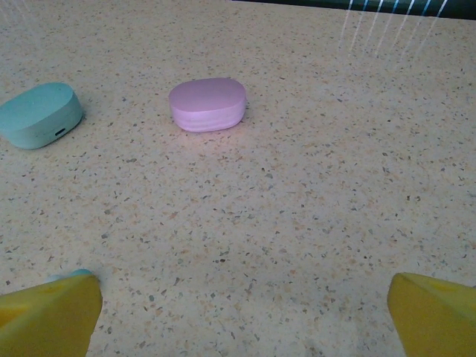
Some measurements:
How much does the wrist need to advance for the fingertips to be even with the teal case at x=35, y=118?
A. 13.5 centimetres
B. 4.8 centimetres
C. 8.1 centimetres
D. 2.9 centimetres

A. 13.5 centimetres

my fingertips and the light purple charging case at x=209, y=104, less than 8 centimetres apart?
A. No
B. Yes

A. No

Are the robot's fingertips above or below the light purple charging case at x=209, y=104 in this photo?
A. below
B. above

A. below

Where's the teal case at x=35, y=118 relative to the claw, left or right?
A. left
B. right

A. left

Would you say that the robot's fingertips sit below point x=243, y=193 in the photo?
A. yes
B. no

A. yes

